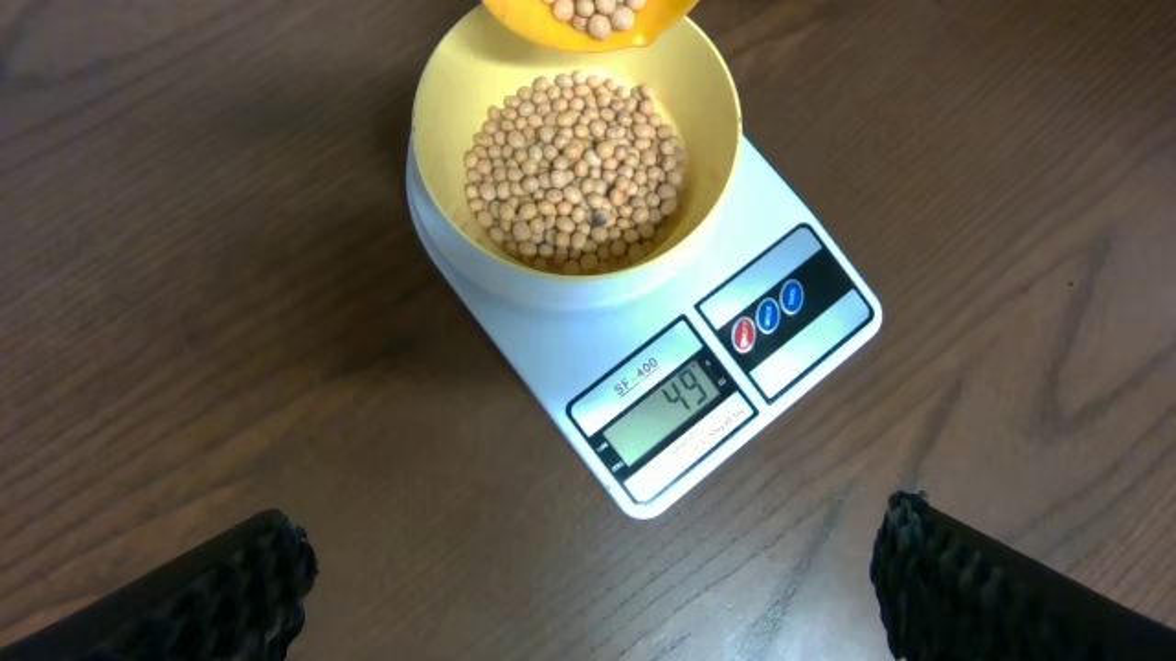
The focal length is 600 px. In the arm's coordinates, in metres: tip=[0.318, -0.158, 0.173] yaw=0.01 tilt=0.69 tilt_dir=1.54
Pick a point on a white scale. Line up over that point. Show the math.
White scale: pixel (695, 358)
Going straight down, the gripper lands at: (578, 499)
Gap right in the picture ~ 0.051 m
Gap up in the picture ~ 0.060 m
Picture right, in the arm's axes = (cos(yaw), sin(yaw)) = (cos(0.01), sin(0.01)) = (1.000, 0.010)
Picture up, in the arm's axes = (-sin(yaw), cos(yaw)) = (-0.010, 1.000)
Move = gap right * picture right + gap up * picture up = 0.051 * (1.000, 0.010) + 0.060 * (-0.010, 1.000) = (0.050, 0.061) m
Goal = tip + move = (0.318, -0.158) + (0.050, 0.061) = (0.368, -0.097) m
Length of the move = sqrt(0.050**2 + 0.061**2) = 0.079 m
Lined up already (within 0.02 m)? 0.079 >= 0.02, so no
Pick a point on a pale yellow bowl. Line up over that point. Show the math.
Pale yellow bowl: pixel (484, 63)
Going straight down, the gripper lands at: (578, 499)
Gap right in the picture ~ -0.040 m
Gap up in the picture ~ 0.170 m
Picture right, in the arm's axes = (cos(yaw), sin(yaw)) = (cos(0.01), sin(0.01)) = (1.000, 0.010)
Picture up, in the arm's axes = (-sin(yaw), cos(yaw)) = (-0.010, 1.000)
Move = gap right * picture right + gap up * picture up = -0.040 * (1.000, 0.010) + 0.170 * (-0.010, 1.000) = (-0.042, 0.170) m
Goal = tip + move = (0.318, -0.158) + (-0.042, 0.170) = (0.276, 0.012) m
Length of the move = sqrt((-0.042)**2 + 0.170**2) = 0.175 m
Lined up already (within 0.02 m)? 0.175 >= 0.02, so no
